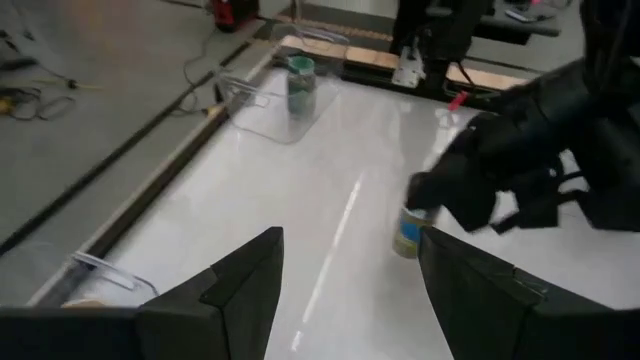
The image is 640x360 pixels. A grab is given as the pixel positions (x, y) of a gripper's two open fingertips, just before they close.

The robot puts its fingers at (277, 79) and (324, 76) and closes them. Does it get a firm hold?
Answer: Yes

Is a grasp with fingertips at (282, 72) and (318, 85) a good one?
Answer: Yes

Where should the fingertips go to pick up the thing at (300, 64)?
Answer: [[281, 78], [320, 78]]

